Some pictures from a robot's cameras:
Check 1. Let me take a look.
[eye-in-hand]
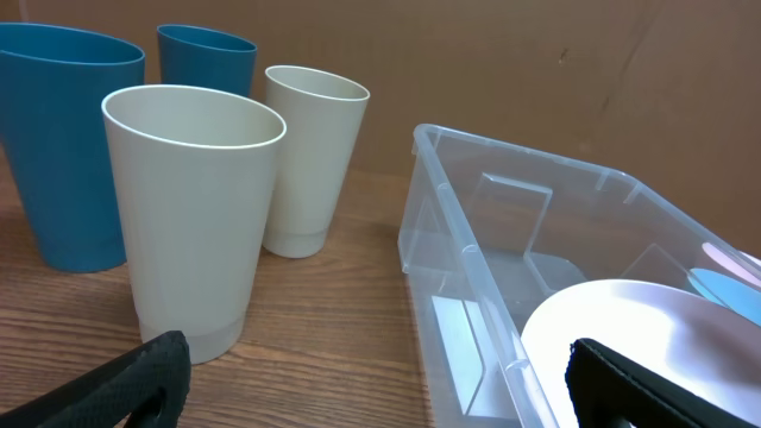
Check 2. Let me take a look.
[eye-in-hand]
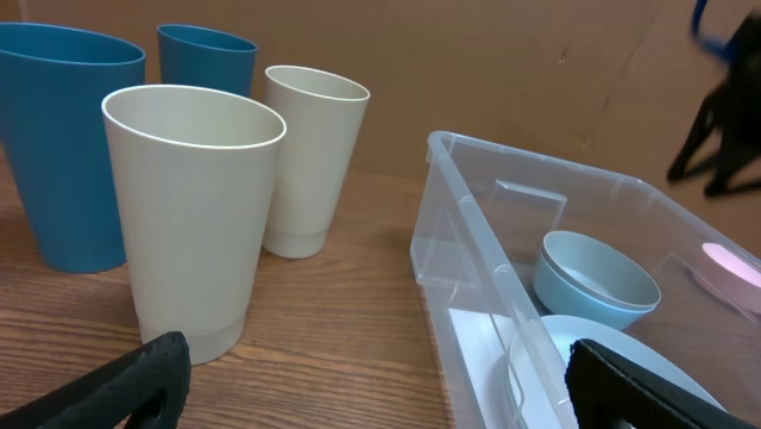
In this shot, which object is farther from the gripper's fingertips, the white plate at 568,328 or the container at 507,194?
the container
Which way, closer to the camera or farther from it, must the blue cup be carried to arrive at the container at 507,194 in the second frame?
farther
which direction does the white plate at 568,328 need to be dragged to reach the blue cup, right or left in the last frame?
left
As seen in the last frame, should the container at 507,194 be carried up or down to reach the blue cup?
up
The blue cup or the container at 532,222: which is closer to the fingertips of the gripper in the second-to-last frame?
the blue cup
